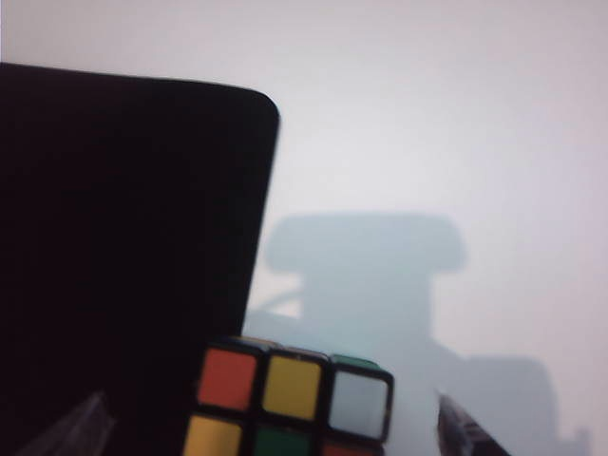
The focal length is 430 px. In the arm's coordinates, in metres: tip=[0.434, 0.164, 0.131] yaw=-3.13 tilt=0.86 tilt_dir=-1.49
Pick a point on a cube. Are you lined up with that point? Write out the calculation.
Cube: pixel (362, 387)
Going straight down, the gripper lands at: (288, 387)
Error right in the picture ~ 0.022 m
Error up in the picture ~ 0.001 m
Picture right, in the arm's axes = (cos(yaw), sin(yaw)) = (cos(-3.13), sin(-3.13)) = (-1.000, -0.012)
Picture up, in the arm's axes = (-sin(yaw), cos(yaw)) = (0.012, -1.000)
Move = error right * picture right + error up * picture up = 0.022 * (-1.000, -0.012) + 0.001 * (0.012, -1.000) = (-0.022, -0.001) m
Goal = tip + move = (0.434, 0.164) + (-0.022, -0.001) = (0.412, 0.163) m
Distance to move = sqrt((-0.022)**2 + (-0.001)**2) = 0.022 m
Lined up (within 0.02 m)? 0.022 >= 0.02, so no
